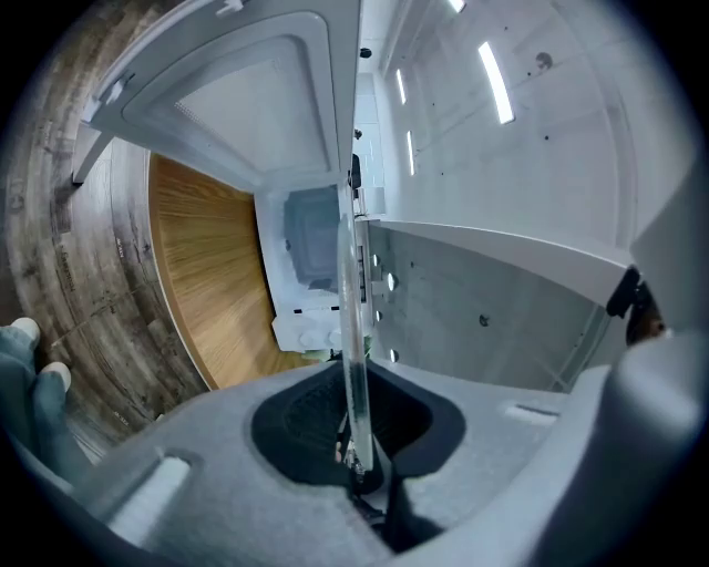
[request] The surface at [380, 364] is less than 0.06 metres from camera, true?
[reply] Nope
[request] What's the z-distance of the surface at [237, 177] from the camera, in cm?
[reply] Looks like 16.3 centimetres.
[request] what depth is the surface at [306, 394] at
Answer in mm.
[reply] It's about 69 millimetres away.
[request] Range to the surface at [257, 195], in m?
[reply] The surface at [257, 195] sits about 0.227 metres away.
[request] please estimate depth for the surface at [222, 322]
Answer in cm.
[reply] I'd estimate 16.9 centimetres.
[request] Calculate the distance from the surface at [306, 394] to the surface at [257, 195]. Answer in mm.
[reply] Roughly 282 millimetres.
